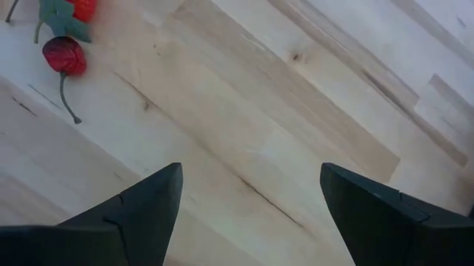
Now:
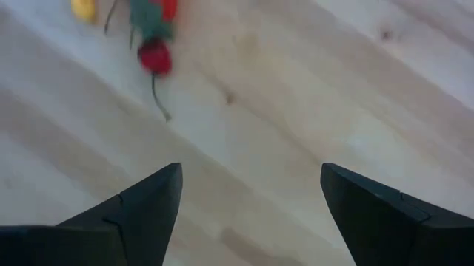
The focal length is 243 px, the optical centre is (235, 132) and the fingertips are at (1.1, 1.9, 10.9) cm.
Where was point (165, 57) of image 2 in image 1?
[78, 57]
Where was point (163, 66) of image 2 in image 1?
[74, 66]
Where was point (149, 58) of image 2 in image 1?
[57, 55]
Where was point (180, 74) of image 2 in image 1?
[95, 79]
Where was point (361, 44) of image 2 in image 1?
[274, 64]
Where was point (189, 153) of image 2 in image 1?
[104, 162]
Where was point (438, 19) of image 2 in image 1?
[336, 48]
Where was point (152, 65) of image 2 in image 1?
[60, 62]
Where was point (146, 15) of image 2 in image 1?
[56, 11]
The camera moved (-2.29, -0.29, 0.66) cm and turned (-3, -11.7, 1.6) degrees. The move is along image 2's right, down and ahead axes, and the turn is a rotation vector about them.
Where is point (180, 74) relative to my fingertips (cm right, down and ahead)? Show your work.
In image 1: (95, 79)
Lens distortion: small
With the camera's turn undone = (95, 79) rotated by (3, 11.7, -1.6) degrees = (152, 74)
Shift in x = 152 - 180 = -28 px
Pixels from centre = 152 - 235 = -83 px
Depth = (focal length · move right - pixels from centre · move ahead) / shift = (243 · (-2.29) - (-83) · 0.66) / (-28) = (-556.47 - (-54.78)) / (-28) = -501.69 / (-28) = 17.9 cm
Right of the camera = (x - centre x) · depth / focal length = (180 - 235) · 17.9 / 243 = -4.1 cm
Down from the camera = (y - centre y) · depth / focal length = (74 - 132) · 17.9 / 243 = -4.3 cm
From the fingertips = (right, down, depth) - fingertips = (-4.1, -4.3, 17.9) - (1.1, 1.9, 10.9) = (-5.2, -6.2, 7.0) cm
Would the fingertips close on that exact spot? no
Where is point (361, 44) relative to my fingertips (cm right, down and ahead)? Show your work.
In image 1: (274, 64)
Lens distortion: small
With the camera's turn undone = (274, 64) rotated by (3, 11.7, -1.6) degrees = (326, 44)
Shift in x = 326 - 361 = -35 px
Pixels from centre = 326 - 235 = 91 px
Depth = (focal length · move right - pixels from centre · move ahead) / shift = (243 · (-2.29) - 91 · 0.66) / (-35) = (-556.47 - 60.06) / (-35) = -616.53 / (-35) = 17.6 cm
Right of the camera ≈ 9.3 cm
Down from the camera ≈ -6.4 cm
From the fingertips = (right, down, depth) - fingertips = (9.3, -6.4, 17.6) - (1.1, 1.9, 10.9) = (8.2, -8.3, 6.7) cm
Would the fingertips close on that exact spot? no
